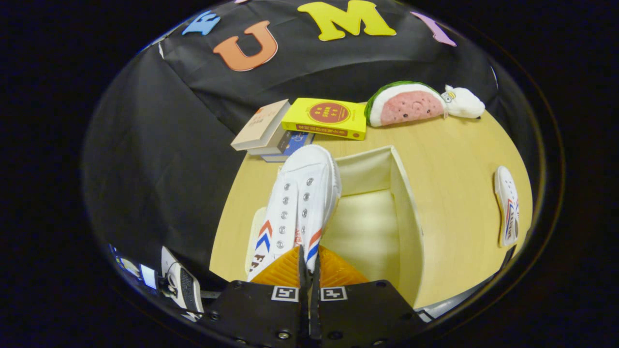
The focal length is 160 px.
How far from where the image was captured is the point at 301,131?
51.6 centimetres

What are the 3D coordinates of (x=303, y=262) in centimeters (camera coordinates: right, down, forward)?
(-0.9, 8.1, 11.1)

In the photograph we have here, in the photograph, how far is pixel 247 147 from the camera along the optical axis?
0.506m

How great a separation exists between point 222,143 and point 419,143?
3.192 feet

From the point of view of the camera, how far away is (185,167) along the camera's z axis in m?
0.609

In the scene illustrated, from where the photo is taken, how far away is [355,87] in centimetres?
58.9

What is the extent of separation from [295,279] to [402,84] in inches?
22.18

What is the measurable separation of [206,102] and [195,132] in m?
0.229

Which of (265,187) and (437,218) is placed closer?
(437,218)

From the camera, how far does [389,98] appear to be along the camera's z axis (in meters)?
0.369

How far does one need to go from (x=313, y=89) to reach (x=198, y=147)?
694mm

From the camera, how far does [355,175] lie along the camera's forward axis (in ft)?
0.859

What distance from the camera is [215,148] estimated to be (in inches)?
30.25

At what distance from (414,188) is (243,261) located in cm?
48.1

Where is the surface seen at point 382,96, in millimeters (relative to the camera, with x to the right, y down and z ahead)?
(208, -282, 377)

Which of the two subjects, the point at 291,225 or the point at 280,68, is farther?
the point at 280,68

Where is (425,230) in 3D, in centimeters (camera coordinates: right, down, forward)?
(22.9, 12.4, 23.9)

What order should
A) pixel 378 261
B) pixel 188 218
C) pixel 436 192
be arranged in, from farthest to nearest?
pixel 188 218, pixel 436 192, pixel 378 261

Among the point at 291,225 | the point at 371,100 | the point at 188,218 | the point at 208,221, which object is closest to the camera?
the point at 291,225

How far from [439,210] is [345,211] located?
0.219 m

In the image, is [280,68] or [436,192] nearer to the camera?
[436,192]

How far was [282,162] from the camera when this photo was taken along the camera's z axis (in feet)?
1.698

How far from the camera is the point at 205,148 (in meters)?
0.709
